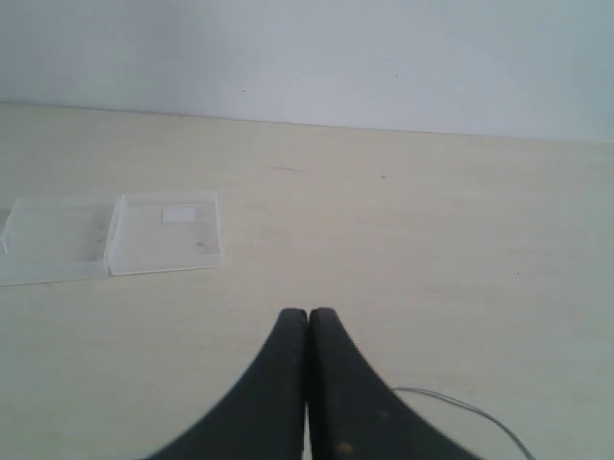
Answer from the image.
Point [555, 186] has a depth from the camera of 22in.
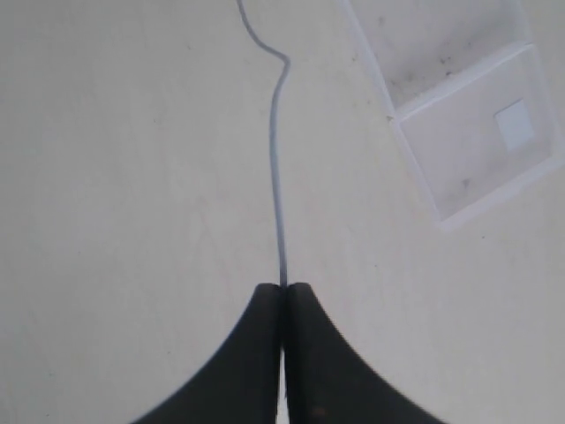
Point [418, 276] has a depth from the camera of 13in.
